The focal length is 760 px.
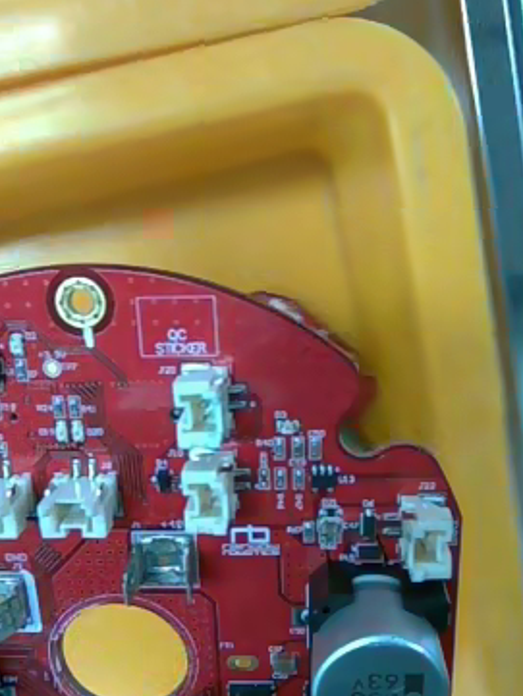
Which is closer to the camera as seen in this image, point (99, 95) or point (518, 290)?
point (99, 95)

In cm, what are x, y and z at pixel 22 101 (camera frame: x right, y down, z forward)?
(-4.9, -5.0, 16.2)

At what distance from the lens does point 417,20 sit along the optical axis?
22.7 cm

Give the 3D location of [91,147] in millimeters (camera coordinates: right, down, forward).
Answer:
(-36, -42, 166)

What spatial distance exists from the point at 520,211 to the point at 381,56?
8.5 centimetres

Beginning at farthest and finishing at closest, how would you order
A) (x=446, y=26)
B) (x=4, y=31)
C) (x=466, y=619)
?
(x=446, y=26), (x=466, y=619), (x=4, y=31)

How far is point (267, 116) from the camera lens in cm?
17.5

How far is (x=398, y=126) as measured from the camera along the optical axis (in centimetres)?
16.7

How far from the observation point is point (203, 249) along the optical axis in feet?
0.764

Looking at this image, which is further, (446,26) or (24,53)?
(446,26)

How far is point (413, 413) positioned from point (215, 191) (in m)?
0.088

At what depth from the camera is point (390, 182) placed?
17.4 cm

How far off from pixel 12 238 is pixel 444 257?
12.8cm

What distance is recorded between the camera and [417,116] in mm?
167

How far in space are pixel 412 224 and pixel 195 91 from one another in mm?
54

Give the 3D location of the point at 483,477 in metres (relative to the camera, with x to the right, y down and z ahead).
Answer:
(0.053, 0.031, 0.179)

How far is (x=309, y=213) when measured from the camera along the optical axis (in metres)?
0.233

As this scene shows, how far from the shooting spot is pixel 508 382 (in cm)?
23.0

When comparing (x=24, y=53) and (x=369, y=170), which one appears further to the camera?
(x=369, y=170)

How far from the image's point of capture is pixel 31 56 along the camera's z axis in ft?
0.528

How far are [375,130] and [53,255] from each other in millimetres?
105

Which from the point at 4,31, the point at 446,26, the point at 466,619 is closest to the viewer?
the point at 4,31

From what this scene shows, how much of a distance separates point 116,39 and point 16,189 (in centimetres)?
4.8
